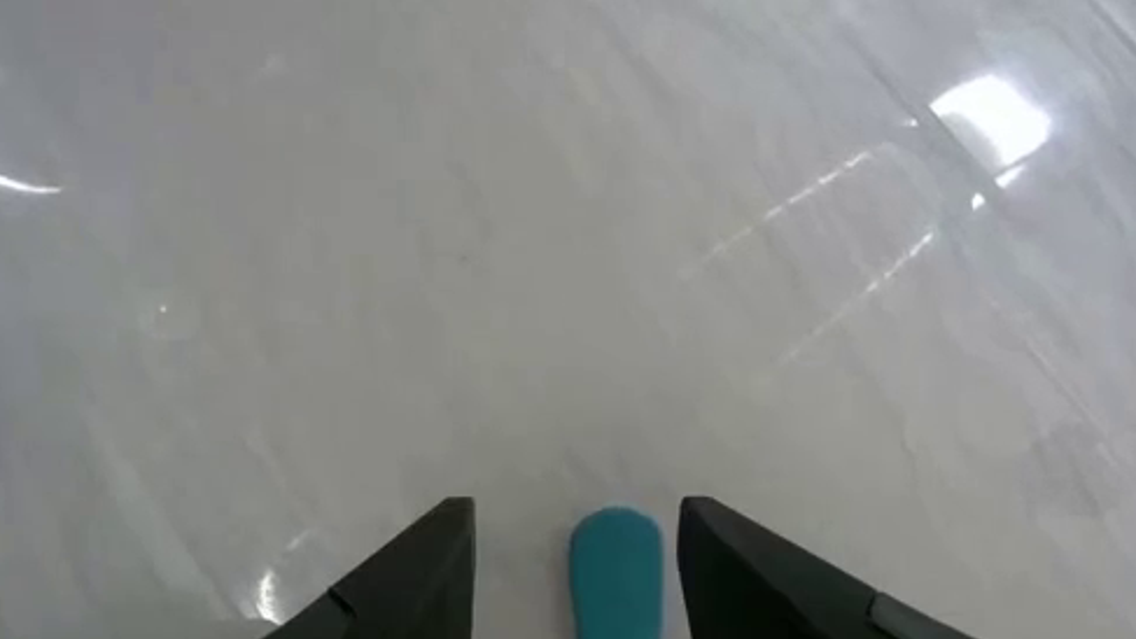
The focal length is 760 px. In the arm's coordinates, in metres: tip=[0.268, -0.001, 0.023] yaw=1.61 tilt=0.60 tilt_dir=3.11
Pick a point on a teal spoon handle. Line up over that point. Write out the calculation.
Teal spoon handle: at (614, 623)
Going straight down, the gripper lands at: (571, 551)
Error right in the picture ≈ 0.007 m
Error up in the picture ≈ -0.013 m
Picture right, in the arm's axes = (cos(yaw), sin(yaw)) = (cos(1.61), sin(1.61)) = (-0.039, 0.999)
Picture up, in the arm's axes = (-sin(yaw), cos(yaw)) = (-0.999, -0.039)
Move = error right · picture right + error up · picture up = 0.007 · (-0.039, 0.999) + (-0.013) · (-0.999, -0.039) = (0.013, 0.007) m
Target = tip + move = (0.268, -0.001) + (0.013, 0.007) = (0.281, 0.006) m
Length of the move = √(0.013² + 0.007²) = 0.015 m
Lined up before the move (within 0.02 m)? 0.015 < 0.02, so yes
